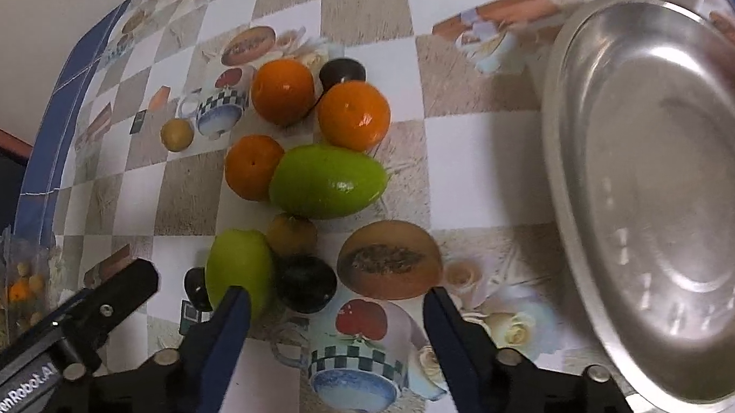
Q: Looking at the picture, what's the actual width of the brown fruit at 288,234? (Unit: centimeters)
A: 2.6
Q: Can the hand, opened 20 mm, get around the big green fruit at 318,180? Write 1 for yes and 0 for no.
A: 0
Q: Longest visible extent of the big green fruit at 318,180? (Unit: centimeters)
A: 5.1
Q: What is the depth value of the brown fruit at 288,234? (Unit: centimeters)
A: 16.0
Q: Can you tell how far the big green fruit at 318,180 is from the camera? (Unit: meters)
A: 0.149
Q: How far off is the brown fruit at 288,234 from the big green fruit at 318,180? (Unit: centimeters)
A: 3.1
